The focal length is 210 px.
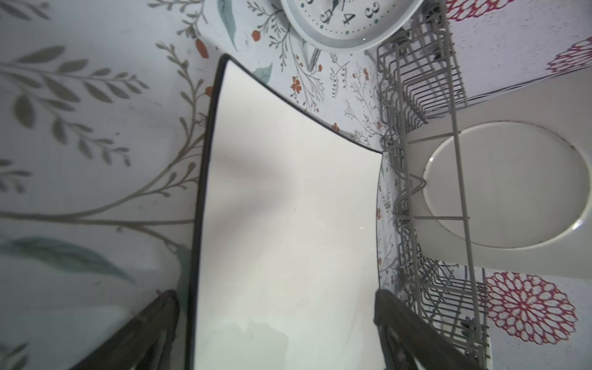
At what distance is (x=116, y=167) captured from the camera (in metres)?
0.088

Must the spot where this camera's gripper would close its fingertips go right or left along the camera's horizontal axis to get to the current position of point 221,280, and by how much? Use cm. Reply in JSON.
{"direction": "left", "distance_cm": 2.9}

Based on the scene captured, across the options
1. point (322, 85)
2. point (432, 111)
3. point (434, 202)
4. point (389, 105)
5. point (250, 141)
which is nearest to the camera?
point (250, 141)

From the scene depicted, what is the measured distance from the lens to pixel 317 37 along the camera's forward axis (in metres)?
0.166

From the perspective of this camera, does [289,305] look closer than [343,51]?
Yes

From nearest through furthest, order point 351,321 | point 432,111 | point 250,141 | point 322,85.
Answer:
point 250,141 → point 351,321 → point 322,85 → point 432,111

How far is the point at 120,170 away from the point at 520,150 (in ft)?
1.329

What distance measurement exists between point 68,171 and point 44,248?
0.026 m

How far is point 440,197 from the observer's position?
0.328 meters

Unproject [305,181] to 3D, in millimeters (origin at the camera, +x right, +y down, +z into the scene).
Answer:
(20, -1, 156)

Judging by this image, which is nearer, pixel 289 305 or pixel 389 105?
pixel 289 305

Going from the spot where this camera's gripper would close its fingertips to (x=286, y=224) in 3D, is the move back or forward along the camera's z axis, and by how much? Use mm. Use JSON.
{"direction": "forward", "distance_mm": 45}

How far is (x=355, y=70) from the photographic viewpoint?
0.929 feet

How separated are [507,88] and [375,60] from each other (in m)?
0.516

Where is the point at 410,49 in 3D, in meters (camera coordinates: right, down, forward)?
(0.238, -0.225, 0.369)

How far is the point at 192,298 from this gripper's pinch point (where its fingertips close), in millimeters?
40

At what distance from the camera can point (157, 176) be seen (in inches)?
3.88

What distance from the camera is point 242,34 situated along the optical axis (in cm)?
14.4

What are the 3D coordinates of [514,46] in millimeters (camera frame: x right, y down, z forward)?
(471, -254, 411)

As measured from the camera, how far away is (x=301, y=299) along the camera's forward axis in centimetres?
14.4

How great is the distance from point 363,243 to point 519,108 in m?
0.263

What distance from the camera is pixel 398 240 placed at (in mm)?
349

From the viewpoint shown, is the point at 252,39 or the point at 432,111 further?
the point at 432,111

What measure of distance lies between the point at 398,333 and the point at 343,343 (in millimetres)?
134

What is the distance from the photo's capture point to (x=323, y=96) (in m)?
0.215

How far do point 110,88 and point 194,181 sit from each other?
5.1 centimetres

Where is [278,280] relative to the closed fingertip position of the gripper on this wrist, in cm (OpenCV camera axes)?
(0.1, 0.7, 3.8)
